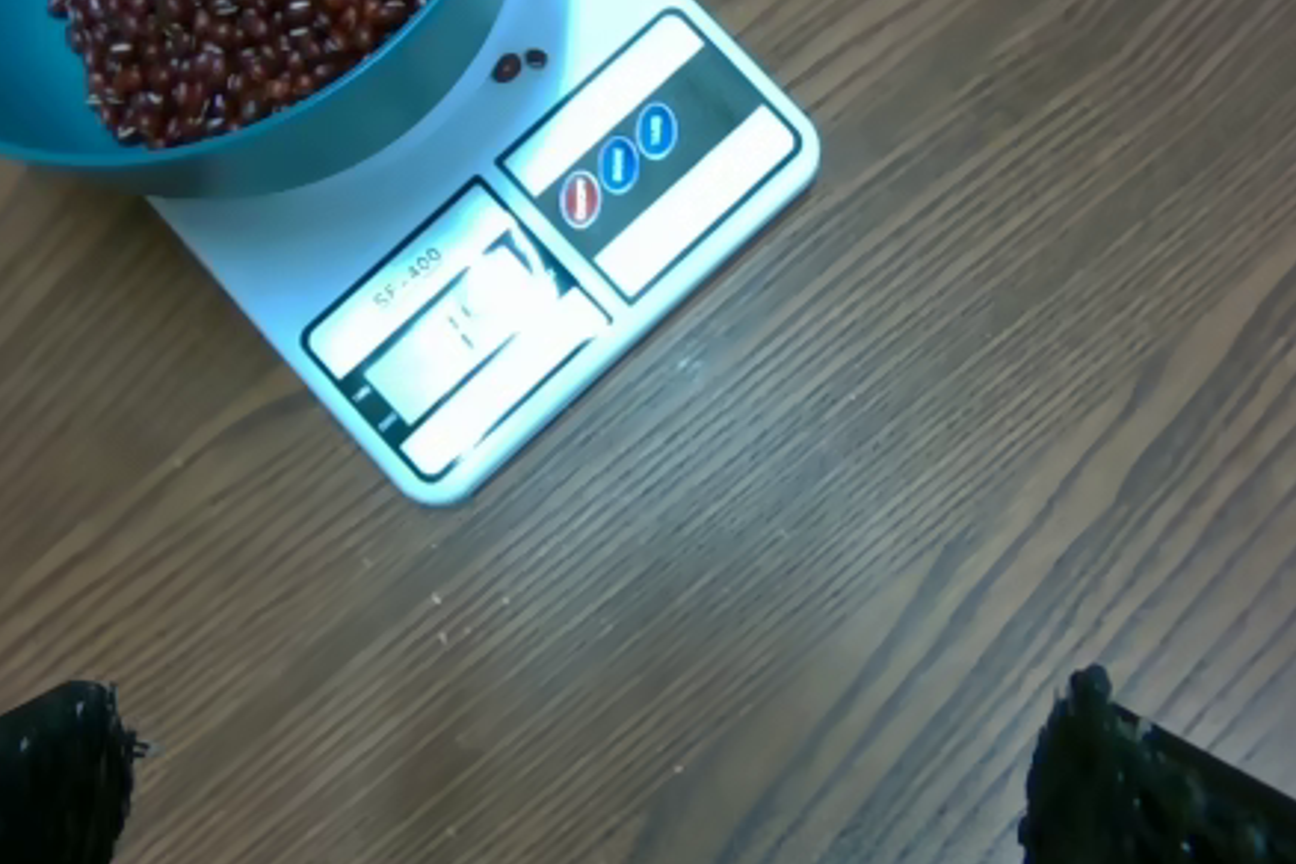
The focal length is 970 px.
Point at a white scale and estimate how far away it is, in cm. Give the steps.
Position in the image: (457, 276)
Opposite edges: (290, 366), (697, 4)
Apparent size = sqrt((697 - 290)**2 + (366 - 4)**2) = 545 px
True size ~ 15.2 cm
Distance = focal length * true size / apparent size = 970 * 15.2 / 545 = 27.1 cm
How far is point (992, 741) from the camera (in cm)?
25.0
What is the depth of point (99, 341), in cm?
29.2
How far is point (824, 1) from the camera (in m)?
0.29
